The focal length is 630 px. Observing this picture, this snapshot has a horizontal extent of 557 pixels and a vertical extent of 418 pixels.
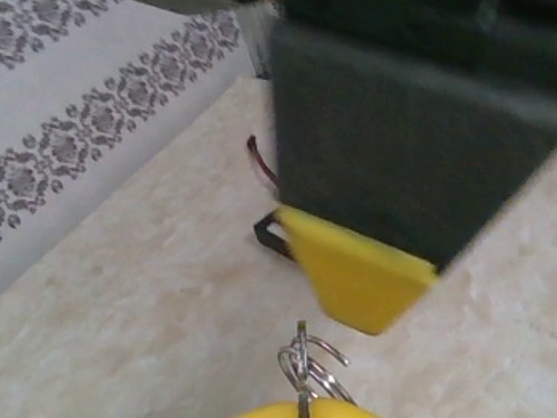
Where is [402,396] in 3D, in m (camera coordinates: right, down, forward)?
(0.079, 0.119, 0.396)

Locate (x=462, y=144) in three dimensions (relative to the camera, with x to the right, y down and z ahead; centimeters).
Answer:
(3.1, -1.1, 10.5)

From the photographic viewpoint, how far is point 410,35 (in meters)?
0.109

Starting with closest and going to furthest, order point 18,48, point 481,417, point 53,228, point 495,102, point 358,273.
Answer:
point 495,102, point 358,273, point 481,417, point 18,48, point 53,228

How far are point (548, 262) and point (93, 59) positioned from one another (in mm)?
507

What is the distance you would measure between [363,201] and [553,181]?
457 millimetres

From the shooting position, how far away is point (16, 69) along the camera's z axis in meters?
0.620

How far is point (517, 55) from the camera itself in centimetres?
10.3

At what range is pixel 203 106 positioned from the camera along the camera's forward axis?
2.733 feet

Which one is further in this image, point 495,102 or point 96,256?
point 96,256

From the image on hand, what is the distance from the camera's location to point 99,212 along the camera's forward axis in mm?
686

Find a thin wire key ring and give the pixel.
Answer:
(312,369)

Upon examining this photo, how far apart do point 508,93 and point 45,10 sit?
628 millimetres

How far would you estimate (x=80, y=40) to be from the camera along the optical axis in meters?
0.675

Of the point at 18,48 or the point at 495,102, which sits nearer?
the point at 495,102

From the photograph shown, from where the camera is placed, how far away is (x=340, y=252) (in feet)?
0.394

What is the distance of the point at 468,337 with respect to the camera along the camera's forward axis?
419mm
